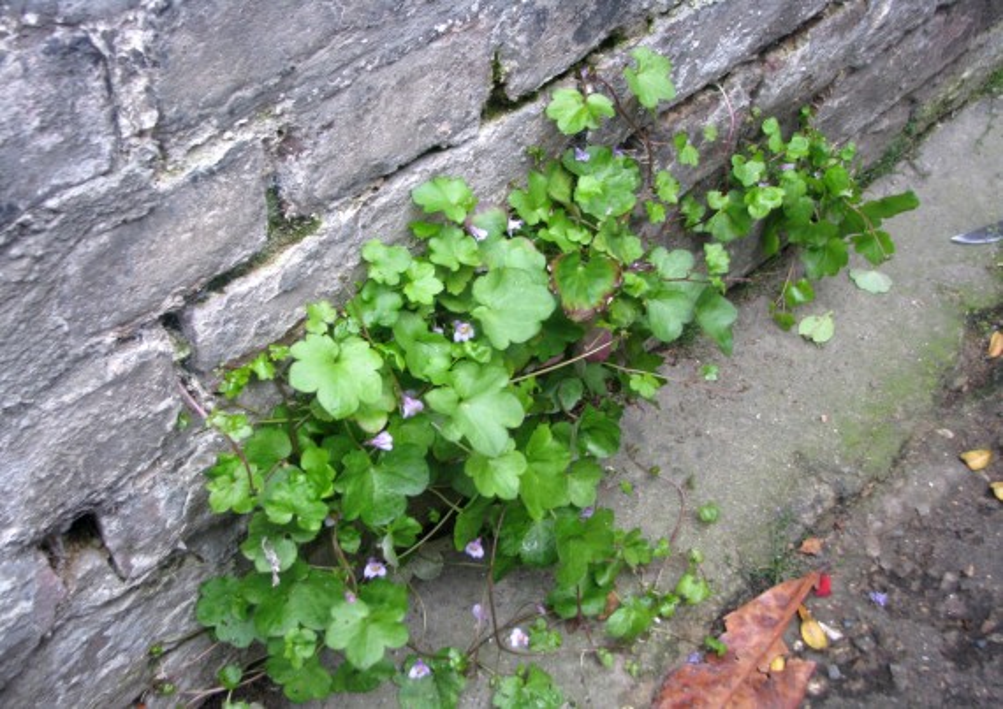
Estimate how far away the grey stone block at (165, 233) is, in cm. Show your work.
Edge pixels: (66, 315), (266, 191)
True span ≈ 8.8 cm
Apparent span = √((266 - 66)² + (315 - 191)²) = 235 px
Focal length ≈ 1000 px
Depth = focal length × true span / apparent span = 1000 × 8.8 / 235 = 37.4 cm
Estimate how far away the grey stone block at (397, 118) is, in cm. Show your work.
Edge pixels: (278, 179), (491, 66)
True span ≈ 10.4 cm
Apparent span = √((491 - 278)² + (179 - 66)²) = 241 px
Depth = focal length × true span / apparent span = 1000 × 10.4 / 241 = 43.2 cm
